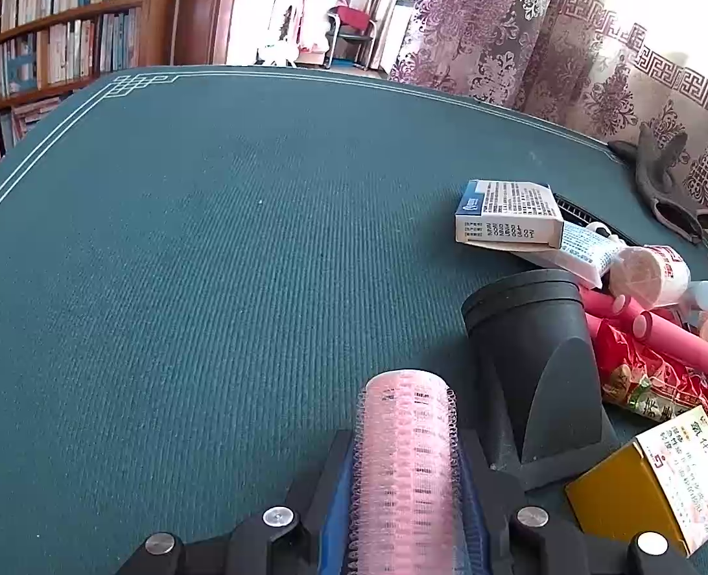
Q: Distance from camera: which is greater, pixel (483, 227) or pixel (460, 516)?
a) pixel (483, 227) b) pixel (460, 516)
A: a) pixel (483, 227)
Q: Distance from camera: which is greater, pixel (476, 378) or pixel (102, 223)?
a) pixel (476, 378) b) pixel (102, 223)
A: b) pixel (102, 223)
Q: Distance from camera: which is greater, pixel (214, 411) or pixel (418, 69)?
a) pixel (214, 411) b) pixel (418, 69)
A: b) pixel (418, 69)
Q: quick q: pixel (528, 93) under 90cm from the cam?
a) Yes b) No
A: a) Yes
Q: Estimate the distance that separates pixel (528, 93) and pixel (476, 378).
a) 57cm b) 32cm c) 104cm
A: a) 57cm
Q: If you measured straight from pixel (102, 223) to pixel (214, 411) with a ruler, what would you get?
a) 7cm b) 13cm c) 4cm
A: b) 13cm
